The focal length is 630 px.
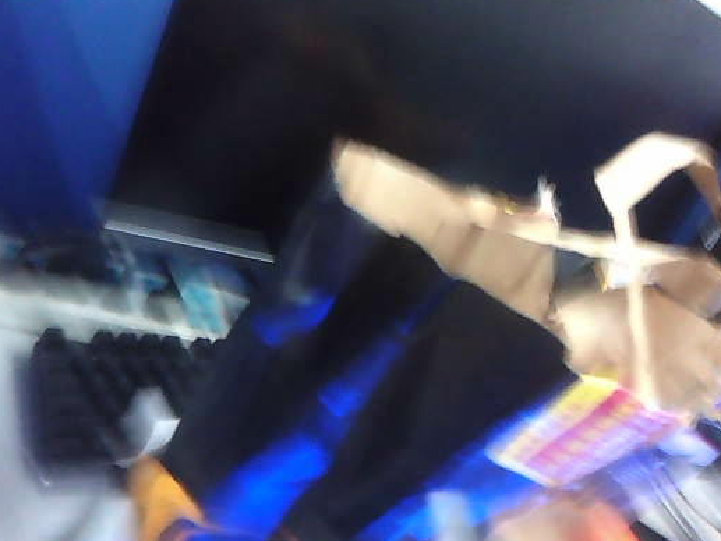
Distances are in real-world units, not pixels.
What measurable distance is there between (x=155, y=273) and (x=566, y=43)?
427mm

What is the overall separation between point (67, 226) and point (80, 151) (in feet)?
0.239

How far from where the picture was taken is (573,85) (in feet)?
1.878

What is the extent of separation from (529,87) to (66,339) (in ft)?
1.430

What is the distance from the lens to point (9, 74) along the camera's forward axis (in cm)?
51.4

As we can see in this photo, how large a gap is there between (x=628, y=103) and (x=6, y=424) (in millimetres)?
590

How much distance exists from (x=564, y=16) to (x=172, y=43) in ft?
1.037

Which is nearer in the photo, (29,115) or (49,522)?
(49,522)

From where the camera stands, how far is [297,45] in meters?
0.454

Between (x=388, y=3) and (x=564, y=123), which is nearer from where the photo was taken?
(x=388, y=3)

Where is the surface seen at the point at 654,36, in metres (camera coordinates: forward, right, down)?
(0.570, 0.262, -0.209)

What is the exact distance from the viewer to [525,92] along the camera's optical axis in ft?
1.828

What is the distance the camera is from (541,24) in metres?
0.520

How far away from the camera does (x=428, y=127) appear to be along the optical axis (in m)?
0.542

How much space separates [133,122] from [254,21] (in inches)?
4.74

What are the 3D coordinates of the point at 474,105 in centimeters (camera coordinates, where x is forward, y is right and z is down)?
(54.6, 9.9, -14.3)

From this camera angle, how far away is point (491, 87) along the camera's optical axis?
21.30 inches

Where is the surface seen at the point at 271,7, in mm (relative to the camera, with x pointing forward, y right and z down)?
(430, -61, -181)

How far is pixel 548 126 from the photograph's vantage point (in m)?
0.593

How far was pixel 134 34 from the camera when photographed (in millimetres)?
468
